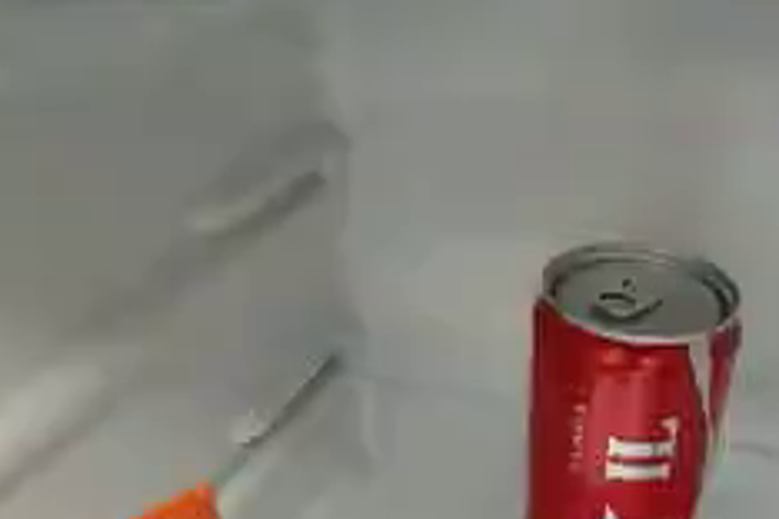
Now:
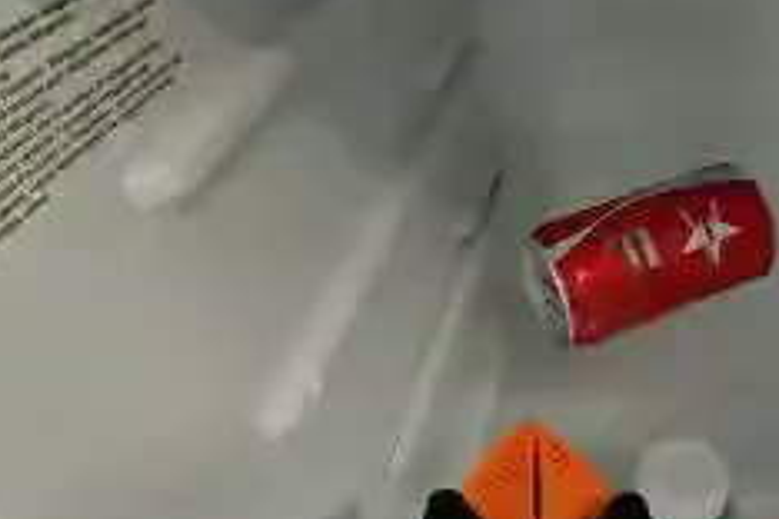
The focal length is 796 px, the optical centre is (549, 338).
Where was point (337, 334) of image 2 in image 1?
out of view
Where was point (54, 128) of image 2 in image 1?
out of view
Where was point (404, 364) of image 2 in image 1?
out of view
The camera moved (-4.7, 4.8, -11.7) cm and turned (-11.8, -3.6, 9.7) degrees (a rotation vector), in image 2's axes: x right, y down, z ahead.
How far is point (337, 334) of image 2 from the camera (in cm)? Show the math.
In image 1: out of view, so can't triangulate
Depth by eye ≈ 27.5 cm
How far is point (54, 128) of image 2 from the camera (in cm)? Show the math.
In image 1: out of view, so can't triangulate
Depth by eye ≈ 16.0 cm
